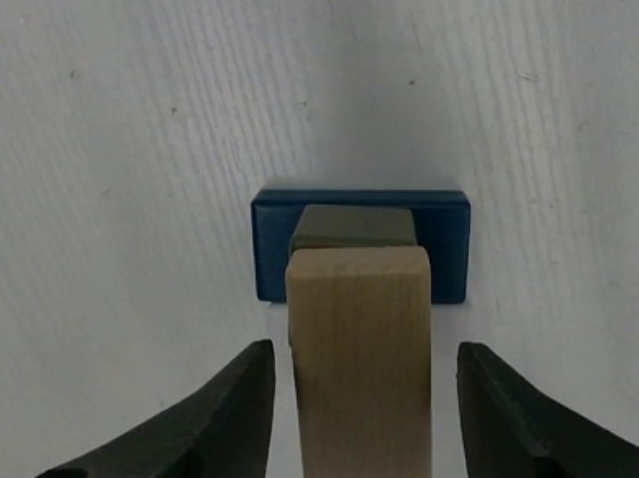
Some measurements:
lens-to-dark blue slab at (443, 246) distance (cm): 17.5
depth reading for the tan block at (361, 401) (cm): 14.0
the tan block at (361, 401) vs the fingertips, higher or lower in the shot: lower
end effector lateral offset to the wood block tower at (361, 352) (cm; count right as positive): -0.2
